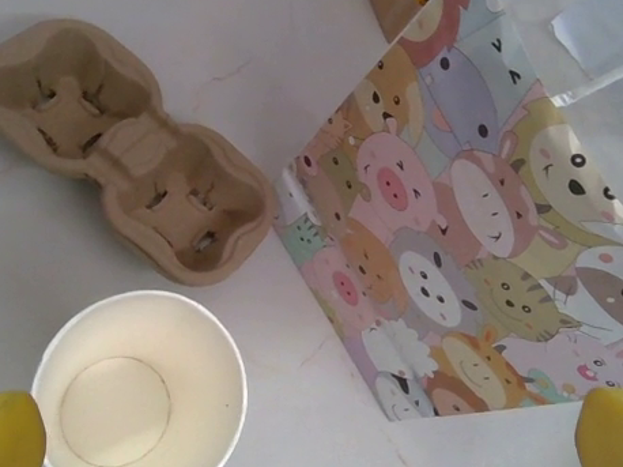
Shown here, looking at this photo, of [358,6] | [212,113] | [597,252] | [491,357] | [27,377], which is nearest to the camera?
[597,252]

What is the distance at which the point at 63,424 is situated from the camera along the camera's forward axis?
0.298m

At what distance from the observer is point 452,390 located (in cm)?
34.6

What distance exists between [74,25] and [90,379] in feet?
0.785

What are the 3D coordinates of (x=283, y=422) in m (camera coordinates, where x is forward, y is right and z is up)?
(0.388, -0.020, -0.136)

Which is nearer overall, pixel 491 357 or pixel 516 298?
pixel 516 298

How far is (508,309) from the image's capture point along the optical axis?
274 millimetres

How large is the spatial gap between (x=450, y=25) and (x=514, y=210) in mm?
87

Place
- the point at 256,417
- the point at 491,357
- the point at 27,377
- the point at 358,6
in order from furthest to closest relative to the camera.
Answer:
the point at 358,6
the point at 256,417
the point at 27,377
the point at 491,357

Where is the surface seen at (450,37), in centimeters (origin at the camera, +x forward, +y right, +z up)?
(23.7, 6.2, 8.8)

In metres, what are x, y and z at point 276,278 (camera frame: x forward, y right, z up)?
(0.427, -0.028, -0.035)

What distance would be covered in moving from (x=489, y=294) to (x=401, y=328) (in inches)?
3.57

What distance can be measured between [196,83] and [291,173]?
139mm

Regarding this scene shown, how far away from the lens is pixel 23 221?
358 mm

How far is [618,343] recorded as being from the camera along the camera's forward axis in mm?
237

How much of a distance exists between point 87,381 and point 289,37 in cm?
37.2

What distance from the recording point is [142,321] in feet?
0.862

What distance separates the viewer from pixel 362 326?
39.8cm

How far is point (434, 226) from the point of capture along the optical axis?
0.287 meters

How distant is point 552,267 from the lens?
0.785ft

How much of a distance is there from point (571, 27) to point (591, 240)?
6.20 inches

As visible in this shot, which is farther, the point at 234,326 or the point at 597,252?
the point at 234,326

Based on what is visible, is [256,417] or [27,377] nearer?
[27,377]
